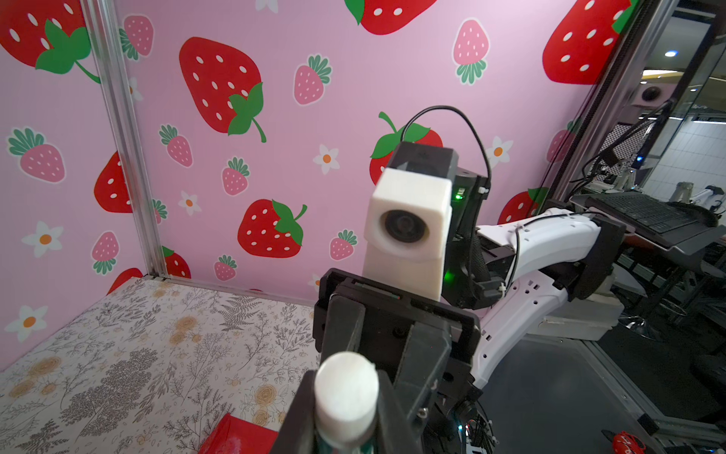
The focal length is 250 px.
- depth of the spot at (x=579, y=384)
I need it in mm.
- about 584 mm
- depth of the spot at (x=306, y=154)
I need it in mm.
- about 573 mm
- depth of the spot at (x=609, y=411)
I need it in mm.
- about 538 mm
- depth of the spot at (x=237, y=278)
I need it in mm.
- about 738 mm
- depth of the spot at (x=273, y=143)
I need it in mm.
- about 570 mm
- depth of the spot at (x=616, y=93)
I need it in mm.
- about 466 mm
